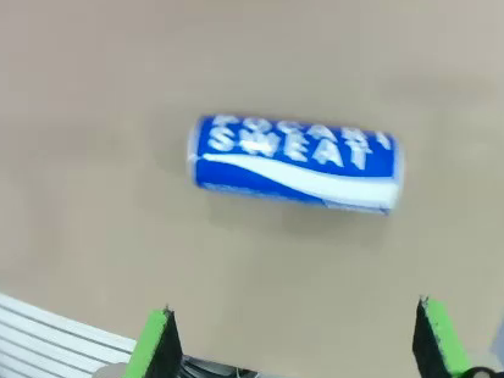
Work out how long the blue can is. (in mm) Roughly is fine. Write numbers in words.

One hundred thirty-one millimetres

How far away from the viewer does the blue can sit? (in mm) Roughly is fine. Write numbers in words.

Two hundred sixty-two millimetres

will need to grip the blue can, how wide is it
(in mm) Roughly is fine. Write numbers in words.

Forty-nine millimetres

